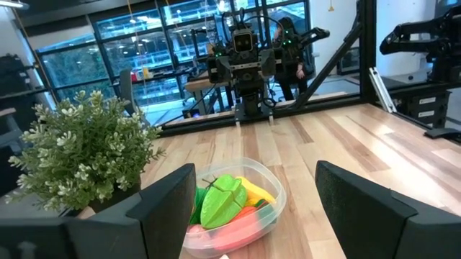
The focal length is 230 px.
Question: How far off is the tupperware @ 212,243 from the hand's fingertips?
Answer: roughly 20.9 centimetres

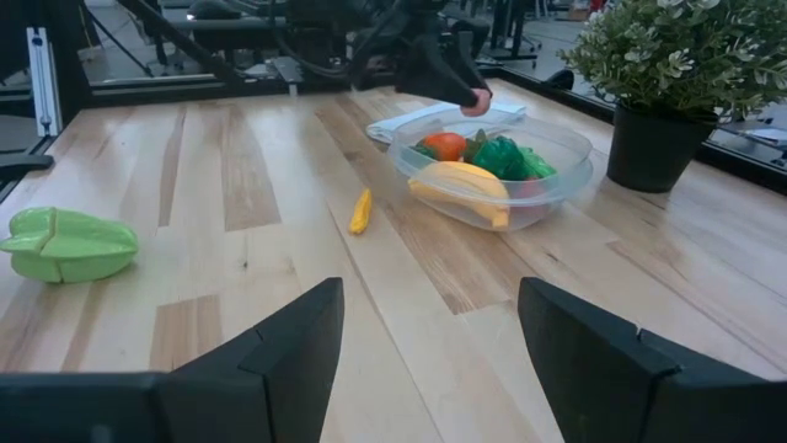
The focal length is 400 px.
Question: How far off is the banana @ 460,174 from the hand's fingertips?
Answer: roughly 21.4 centimetres

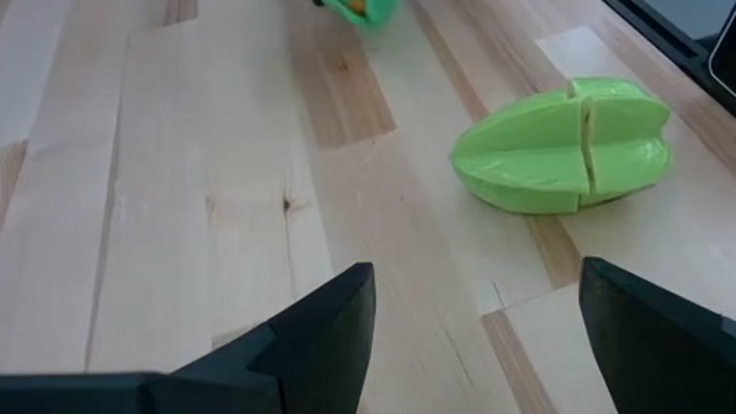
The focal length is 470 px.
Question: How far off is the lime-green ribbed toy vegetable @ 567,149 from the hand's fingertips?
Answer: roughly 7.8 centimetres

